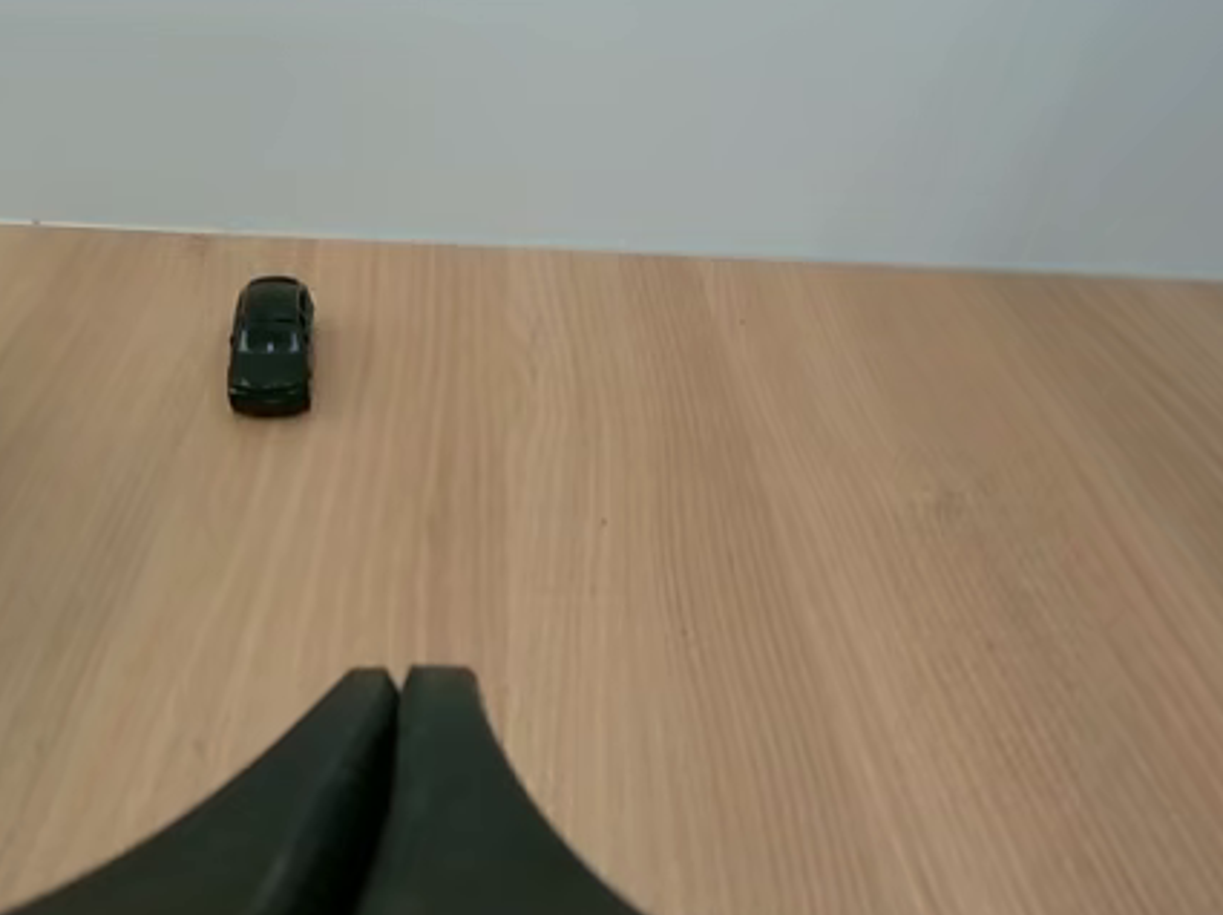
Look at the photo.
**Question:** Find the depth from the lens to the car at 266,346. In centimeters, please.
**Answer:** 38 centimeters.

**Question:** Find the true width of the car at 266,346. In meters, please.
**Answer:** 0.03 meters.

